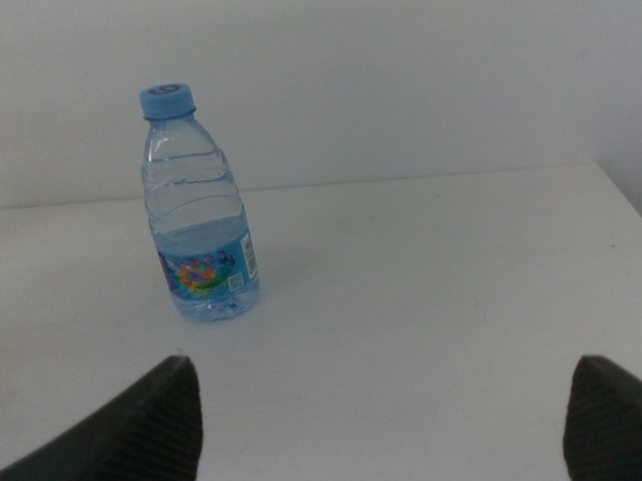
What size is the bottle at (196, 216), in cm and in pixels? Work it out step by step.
Actual size ≈ 16.8 cm
Endpoints: (164, 86), (222, 318)
Size in the image = sqrt((222 - 164)^2 + (318 - 86)^2) = 239 px
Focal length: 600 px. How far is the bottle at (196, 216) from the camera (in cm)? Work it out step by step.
Depth = focal length * actual size / size in the image = 600 * 16.8 / 239 = 42.2 cm
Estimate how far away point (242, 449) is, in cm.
33.8
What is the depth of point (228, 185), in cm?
42.0
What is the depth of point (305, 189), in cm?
64.9
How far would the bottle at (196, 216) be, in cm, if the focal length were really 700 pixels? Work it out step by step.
Depth = focal length * actual size / size in the image = 700 * 16.8 / 239 = 49.2 cm
